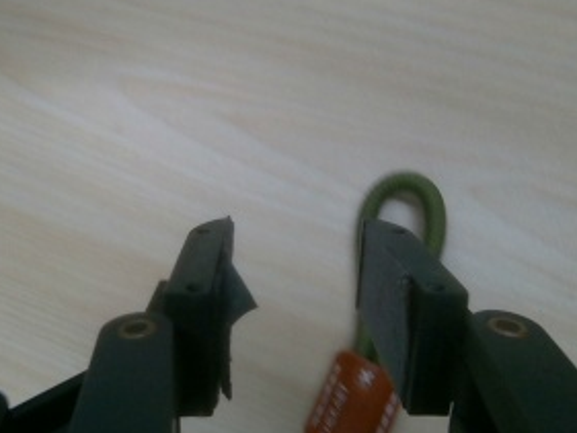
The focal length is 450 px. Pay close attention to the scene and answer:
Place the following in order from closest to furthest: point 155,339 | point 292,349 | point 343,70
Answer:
1. point 155,339
2. point 292,349
3. point 343,70

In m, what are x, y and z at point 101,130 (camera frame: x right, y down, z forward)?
(-0.079, -0.036, 0.182)

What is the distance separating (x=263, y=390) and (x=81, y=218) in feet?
0.325

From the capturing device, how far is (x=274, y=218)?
0.171 metres

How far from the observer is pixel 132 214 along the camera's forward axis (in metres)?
0.175

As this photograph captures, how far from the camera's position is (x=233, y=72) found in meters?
0.184

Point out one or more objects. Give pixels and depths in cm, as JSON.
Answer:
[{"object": "orange tag", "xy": [350, 409], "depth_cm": 14.5}]

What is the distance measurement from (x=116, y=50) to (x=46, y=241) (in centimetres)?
8.7

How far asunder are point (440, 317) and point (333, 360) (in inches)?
3.66

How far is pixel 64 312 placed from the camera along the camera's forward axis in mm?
169

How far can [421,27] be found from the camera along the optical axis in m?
0.183

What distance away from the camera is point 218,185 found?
0.175 meters

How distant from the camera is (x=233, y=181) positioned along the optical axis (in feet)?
0.574

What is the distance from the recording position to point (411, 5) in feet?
0.606

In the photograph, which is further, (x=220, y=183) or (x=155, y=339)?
(x=220, y=183)

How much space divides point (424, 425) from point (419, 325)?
100 millimetres

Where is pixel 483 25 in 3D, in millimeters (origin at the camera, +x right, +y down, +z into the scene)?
(76, -75, 181)
